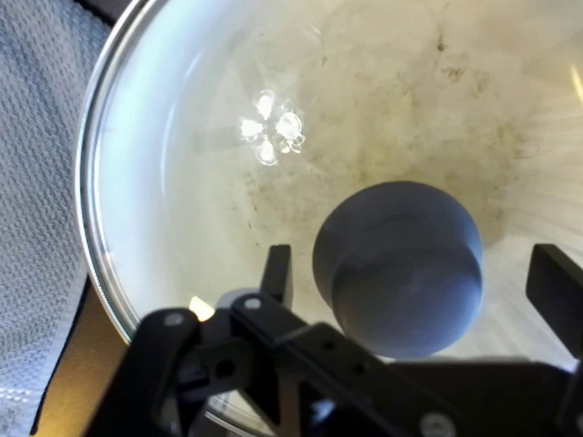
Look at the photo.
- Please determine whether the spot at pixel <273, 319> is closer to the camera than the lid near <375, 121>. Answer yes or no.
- yes
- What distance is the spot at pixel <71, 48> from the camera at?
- around 23.6 centimetres
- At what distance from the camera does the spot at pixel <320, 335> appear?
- around 9.5 centimetres
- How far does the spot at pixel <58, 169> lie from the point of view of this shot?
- around 27.0 centimetres
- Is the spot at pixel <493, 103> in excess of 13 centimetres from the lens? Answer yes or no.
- yes
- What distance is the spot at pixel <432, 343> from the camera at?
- around 14.9 centimetres
